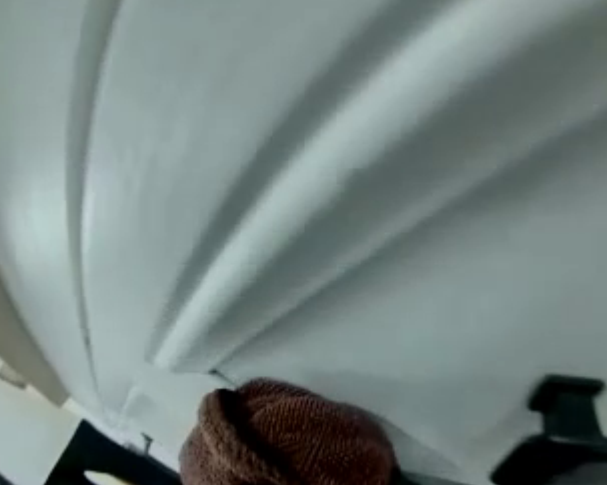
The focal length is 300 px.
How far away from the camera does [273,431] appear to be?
0.09 metres

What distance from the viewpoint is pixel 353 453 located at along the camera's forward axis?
8.0 cm

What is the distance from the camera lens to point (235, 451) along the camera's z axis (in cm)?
8.2

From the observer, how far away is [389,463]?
0.269 feet

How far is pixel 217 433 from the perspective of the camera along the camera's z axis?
8.7 cm

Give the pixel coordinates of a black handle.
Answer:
(577, 429)
